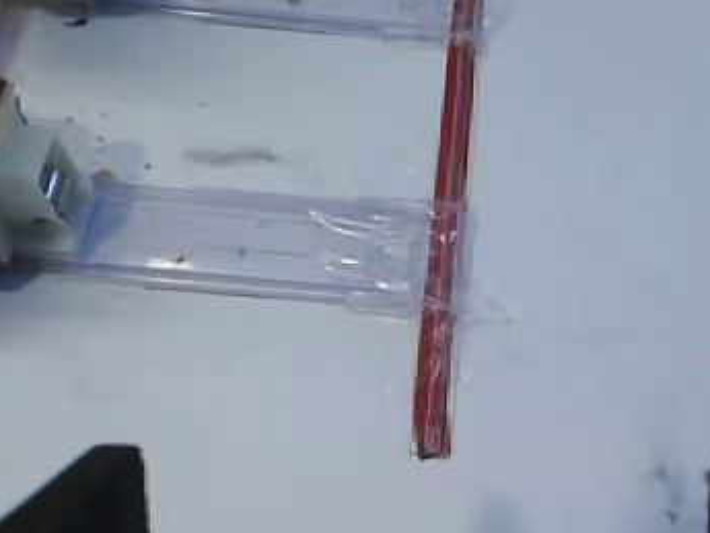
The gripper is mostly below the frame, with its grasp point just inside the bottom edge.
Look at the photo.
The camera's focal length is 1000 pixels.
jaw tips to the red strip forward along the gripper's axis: 17.2 cm
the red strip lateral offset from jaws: 0.3 cm to the right
